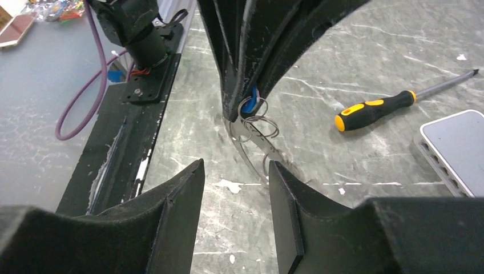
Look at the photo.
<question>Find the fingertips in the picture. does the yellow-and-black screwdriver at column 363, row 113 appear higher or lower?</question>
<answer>In the picture, the yellow-and-black screwdriver at column 363, row 113 appears higher than the fingertips.</answer>
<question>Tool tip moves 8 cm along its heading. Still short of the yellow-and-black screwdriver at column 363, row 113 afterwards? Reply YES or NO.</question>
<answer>YES</answer>
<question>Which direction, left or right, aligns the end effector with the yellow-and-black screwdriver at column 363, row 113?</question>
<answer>Pretty sure it's right.</answer>
